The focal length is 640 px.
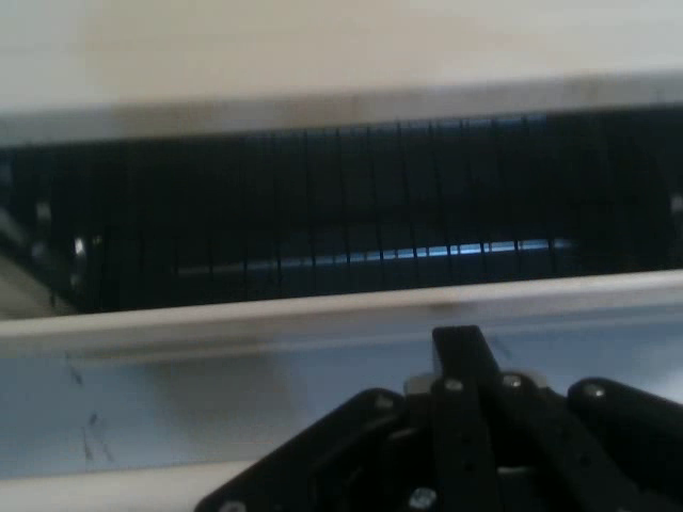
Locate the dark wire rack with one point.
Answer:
(374,213)

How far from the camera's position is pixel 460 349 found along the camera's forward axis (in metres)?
0.15

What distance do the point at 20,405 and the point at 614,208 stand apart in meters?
0.41

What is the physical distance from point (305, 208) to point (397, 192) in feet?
0.21

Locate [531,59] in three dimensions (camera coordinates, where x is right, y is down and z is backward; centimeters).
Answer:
(5.4, -5.6, -18.6)

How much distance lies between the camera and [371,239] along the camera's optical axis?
45.1 centimetres

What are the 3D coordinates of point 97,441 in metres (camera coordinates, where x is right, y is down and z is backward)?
(-0.155, 0.118, -0.413)

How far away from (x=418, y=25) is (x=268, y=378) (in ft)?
0.96

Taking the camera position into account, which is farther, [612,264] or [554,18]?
[612,264]

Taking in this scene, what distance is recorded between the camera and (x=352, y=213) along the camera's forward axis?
44.9 centimetres

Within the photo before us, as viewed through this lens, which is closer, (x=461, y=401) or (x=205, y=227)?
(x=461, y=401)

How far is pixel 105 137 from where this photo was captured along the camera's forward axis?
0.20 metres

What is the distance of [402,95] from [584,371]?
0.32 metres

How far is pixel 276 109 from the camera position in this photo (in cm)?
18.8

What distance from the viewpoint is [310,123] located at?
194mm

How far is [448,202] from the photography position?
452 millimetres

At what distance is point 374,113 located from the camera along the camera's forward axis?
0.628 ft

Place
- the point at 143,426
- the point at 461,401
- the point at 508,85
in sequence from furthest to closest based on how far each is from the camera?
the point at 143,426
the point at 508,85
the point at 461,401
